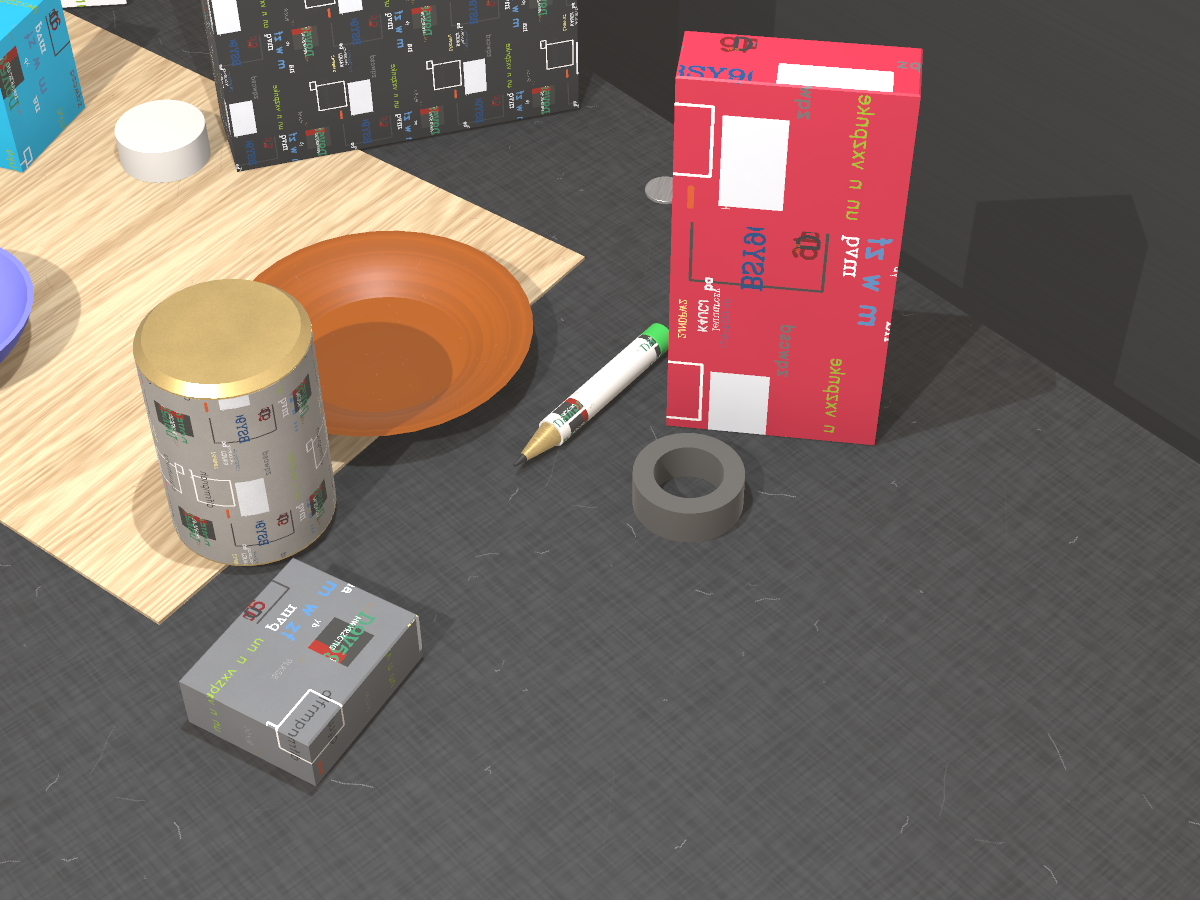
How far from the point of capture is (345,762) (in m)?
0.795

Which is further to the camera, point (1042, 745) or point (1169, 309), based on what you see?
point (1169, 309)

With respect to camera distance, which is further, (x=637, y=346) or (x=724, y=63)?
(x=637, y=346)

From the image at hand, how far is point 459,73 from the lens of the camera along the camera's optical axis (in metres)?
1.069

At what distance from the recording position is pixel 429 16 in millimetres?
1039

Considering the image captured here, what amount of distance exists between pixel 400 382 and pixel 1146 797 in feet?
1.292

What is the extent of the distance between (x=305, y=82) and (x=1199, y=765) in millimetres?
573

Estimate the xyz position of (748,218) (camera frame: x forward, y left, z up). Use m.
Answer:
(0.837, -0.063, 0.099)

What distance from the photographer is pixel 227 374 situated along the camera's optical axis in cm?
79.4

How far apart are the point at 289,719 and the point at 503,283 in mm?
285

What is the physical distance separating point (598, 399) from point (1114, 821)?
1.011 ft

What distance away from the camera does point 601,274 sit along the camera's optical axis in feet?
3.316

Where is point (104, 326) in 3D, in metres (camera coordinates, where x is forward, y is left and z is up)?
(0.981, 0.248, 0.062)

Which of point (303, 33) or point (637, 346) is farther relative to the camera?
point (303, 33)

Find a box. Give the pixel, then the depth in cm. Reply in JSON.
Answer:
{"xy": [302, 670], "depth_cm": 79.2}

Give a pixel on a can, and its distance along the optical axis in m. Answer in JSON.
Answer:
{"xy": [237, 420], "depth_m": 0.800}

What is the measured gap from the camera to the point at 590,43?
1.552m

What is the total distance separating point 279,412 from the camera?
0.809m

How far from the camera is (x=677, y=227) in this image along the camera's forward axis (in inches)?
33.29
